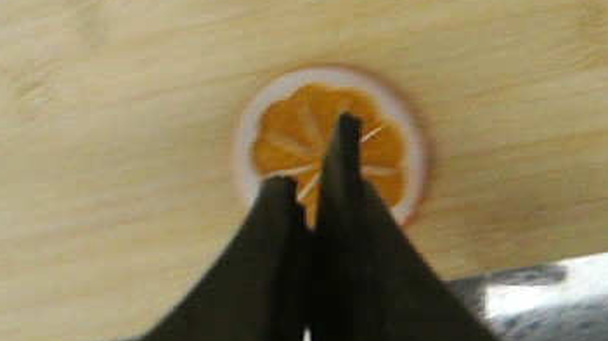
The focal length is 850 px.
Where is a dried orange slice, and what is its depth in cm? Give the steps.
Pixel: (284, 128)
Opposite edges: (236, 141), (423, 145)
Size in the image = √((423 - 236)² + (145 - 141)²) = 187 px
Real size ≈ 5.6 cm
Depth = focal length · real size / size in the image = 850 · 5.6 / 187 = 25.5 cm
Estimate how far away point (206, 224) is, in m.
0.26
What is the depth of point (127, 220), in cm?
26.2
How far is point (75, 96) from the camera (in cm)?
26.8
